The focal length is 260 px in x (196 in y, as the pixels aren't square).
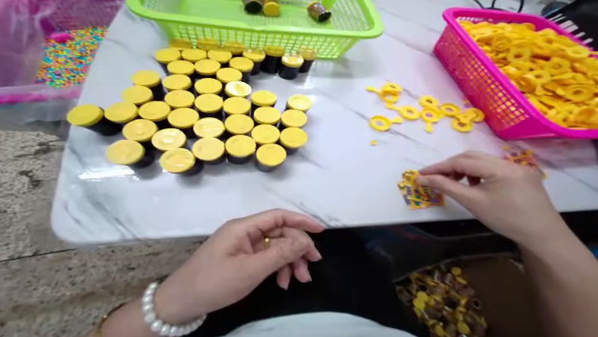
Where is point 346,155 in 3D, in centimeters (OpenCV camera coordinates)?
(6.2, -2.4, 34.7)

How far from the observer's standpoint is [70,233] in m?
0.258

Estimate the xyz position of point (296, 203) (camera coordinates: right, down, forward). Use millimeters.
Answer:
(-4, 48, 311)

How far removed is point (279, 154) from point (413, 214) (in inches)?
7.47

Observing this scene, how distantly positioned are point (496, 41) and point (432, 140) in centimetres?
27.6

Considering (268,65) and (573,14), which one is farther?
(573,14)

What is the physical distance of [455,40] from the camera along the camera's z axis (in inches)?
16.40

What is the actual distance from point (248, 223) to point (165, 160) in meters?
0.111

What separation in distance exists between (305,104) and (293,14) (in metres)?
0.305

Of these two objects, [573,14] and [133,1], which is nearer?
[133,1]

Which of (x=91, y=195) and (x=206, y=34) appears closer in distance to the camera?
(x=91, y=195)

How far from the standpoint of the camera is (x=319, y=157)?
1.100ft

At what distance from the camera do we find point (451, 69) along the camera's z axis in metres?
0.446

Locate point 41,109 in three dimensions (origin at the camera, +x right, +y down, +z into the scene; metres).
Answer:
(-0.344, -0.102, 0.322)

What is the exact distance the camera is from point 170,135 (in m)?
0.262

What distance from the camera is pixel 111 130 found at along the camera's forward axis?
11.29 inches

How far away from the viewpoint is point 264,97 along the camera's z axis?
30.0cm

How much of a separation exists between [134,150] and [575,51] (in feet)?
2.275

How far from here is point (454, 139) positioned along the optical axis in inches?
15.80

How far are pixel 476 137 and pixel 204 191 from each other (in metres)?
0.410

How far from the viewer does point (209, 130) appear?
10.67 inches
